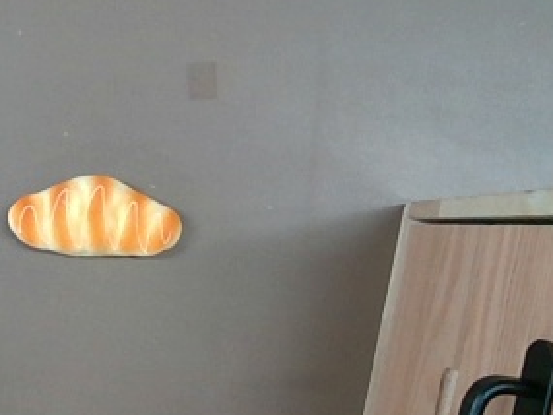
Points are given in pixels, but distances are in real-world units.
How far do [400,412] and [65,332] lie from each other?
0.878 feet

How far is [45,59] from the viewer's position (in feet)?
1.963

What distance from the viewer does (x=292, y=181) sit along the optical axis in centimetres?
62.6

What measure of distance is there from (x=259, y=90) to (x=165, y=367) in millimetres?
238

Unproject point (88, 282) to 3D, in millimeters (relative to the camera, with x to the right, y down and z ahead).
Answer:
(-153, 61, 597)

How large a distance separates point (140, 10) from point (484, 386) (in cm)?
40.3

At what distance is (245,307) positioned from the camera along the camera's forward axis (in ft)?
2.021

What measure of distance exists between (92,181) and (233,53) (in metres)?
0.156

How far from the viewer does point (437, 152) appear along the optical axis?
0.645 meters

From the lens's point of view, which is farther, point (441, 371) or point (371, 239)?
point (371, 239)

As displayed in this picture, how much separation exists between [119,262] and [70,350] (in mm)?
82

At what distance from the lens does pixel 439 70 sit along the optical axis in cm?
64.7

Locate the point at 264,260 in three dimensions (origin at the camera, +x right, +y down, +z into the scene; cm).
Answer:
(-1.1, 4.4, 62.0)

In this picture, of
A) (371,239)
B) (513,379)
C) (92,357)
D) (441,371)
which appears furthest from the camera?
(371,239)

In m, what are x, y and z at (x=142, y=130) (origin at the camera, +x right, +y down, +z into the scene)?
(-0.109, -0.062, 0.608)

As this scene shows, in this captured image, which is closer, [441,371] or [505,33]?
[441,371]

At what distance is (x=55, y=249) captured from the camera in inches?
22.45

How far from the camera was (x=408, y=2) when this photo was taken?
64.4 cm

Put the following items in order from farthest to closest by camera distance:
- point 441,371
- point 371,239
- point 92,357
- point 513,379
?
point 371,239 → point 92,357 → point 441,371 → point 513,379

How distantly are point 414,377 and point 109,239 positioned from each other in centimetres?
24.6

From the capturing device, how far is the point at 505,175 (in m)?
0.653

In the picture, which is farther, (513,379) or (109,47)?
(109,47)

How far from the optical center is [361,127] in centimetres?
63.6
